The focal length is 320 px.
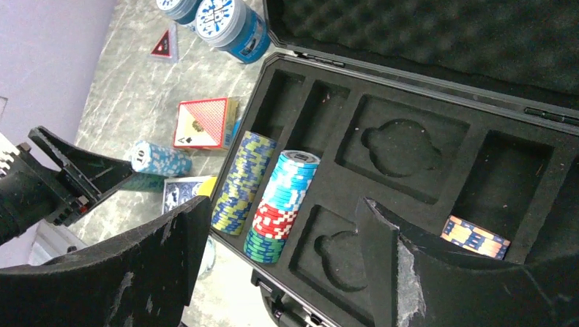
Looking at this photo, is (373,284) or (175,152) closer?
(373,284)

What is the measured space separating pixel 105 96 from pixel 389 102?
0.547 meters

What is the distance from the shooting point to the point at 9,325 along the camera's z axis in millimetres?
51

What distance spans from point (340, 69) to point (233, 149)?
0.141 meters

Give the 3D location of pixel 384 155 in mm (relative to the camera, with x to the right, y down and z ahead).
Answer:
(85, -7, 280)

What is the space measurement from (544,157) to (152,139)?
0.490m

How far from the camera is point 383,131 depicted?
284mm

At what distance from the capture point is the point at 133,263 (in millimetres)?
80

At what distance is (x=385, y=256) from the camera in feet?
0.331

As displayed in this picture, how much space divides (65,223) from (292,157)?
28.9 centimetres

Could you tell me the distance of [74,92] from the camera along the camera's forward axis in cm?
63.5

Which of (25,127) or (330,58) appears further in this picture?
(25,127)

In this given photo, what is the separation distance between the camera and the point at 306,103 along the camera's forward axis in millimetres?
310

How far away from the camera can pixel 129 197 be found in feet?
1.687

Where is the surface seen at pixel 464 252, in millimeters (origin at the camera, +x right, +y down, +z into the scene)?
(44, 23, 79)

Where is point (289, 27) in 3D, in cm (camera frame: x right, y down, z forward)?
(0.0, -14.1, 32.9)

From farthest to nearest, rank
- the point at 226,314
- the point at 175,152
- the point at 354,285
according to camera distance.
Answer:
the point at 175,152 > the point at 226,314 > the point at 354,285

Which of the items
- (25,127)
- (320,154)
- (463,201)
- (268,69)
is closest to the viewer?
(463,201)

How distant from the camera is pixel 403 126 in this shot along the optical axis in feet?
0.905

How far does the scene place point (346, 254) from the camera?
0.284 meters

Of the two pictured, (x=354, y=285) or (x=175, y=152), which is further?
(x=175, y=152)

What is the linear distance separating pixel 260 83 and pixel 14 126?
0.518 m

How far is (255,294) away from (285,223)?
12.7 cm
